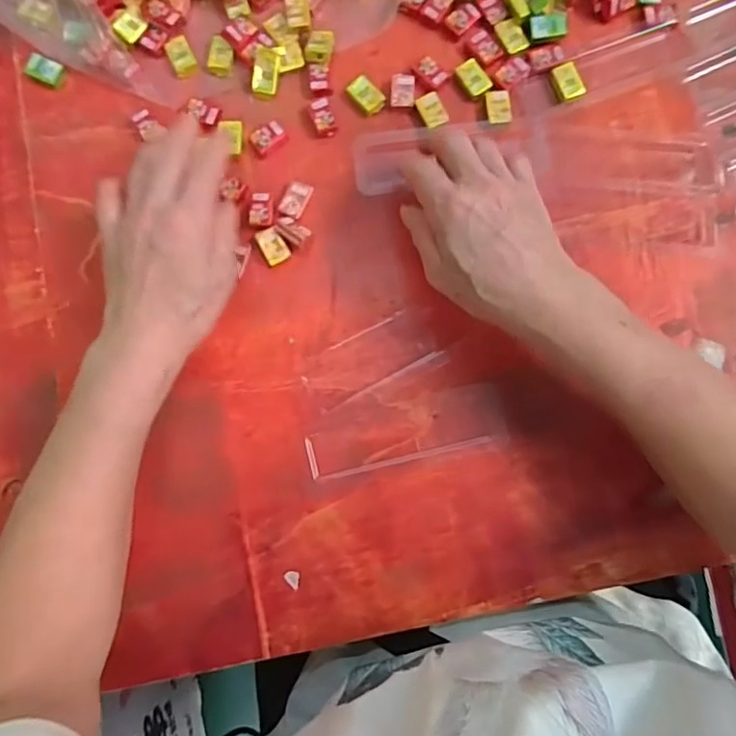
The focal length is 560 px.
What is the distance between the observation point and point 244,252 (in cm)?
39.9

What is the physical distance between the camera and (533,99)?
1.389 ft

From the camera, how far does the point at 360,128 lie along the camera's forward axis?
0.421 metres

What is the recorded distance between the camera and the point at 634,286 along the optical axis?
399 millimetres

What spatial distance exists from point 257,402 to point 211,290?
0.290ft

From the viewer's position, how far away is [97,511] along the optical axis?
0.303 metres

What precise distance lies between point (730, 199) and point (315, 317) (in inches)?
12.11

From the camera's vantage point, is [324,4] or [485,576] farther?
[324,4]

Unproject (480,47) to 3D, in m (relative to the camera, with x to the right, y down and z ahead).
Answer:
(0.082, -0.234, 0.426)

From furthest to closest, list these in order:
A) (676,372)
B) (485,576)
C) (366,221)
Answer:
(366,221), (485,576), (676,372)

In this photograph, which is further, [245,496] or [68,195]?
[68,195]

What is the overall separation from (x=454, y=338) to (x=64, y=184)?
0.304 metres

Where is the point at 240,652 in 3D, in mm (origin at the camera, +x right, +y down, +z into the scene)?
(-83, 186, 357)

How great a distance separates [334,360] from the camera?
39.1cm

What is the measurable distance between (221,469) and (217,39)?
31.6 centimetres

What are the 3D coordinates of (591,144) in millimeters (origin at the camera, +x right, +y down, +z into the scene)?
(163, -162, 421)

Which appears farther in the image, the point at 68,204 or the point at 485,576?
the point at 68,204

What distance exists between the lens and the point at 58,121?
425 millimetres

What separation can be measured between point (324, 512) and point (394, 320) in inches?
5.52

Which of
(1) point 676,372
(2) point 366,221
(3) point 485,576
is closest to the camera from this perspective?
(1) point 676,372

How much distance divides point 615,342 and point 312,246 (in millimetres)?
209

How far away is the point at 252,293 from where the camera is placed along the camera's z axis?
0.399 meters

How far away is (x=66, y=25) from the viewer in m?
0.417
